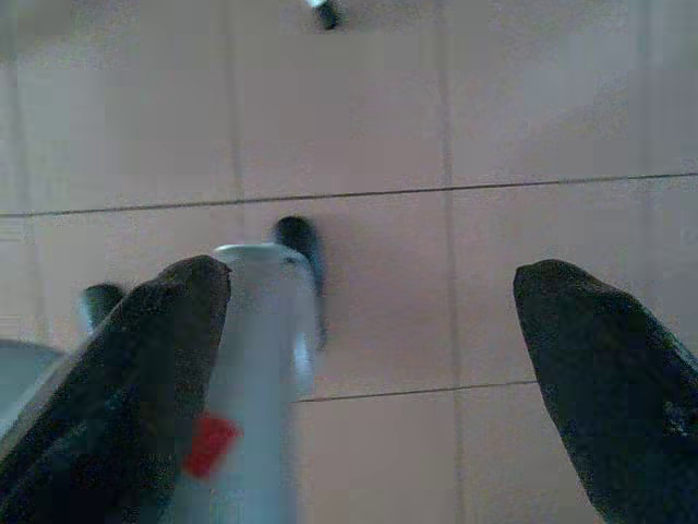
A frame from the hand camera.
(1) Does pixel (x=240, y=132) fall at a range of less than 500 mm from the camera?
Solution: nope
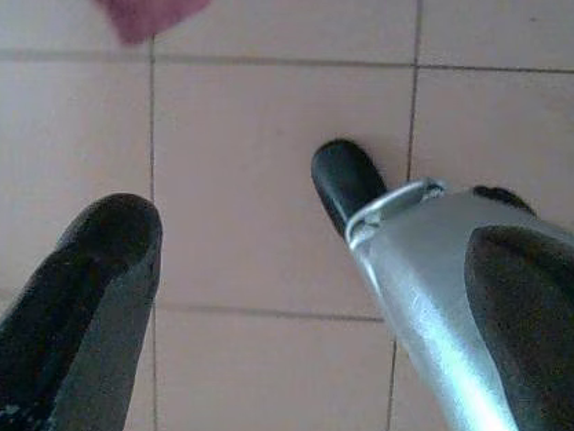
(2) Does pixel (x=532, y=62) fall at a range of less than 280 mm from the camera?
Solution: nope
